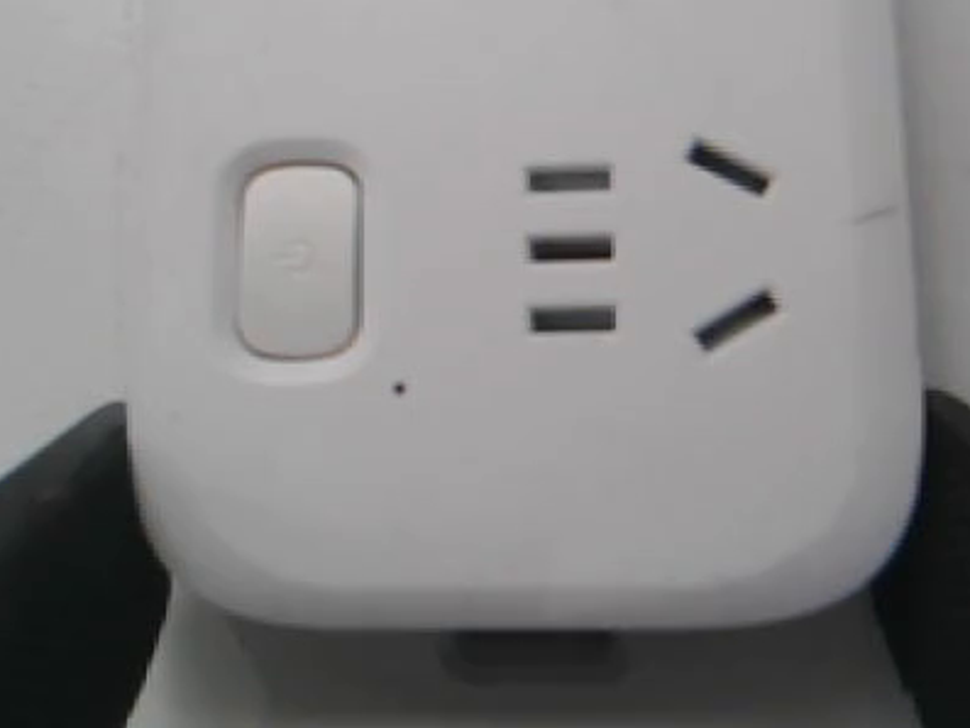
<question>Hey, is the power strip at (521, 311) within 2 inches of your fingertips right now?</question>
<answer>yes</answer>
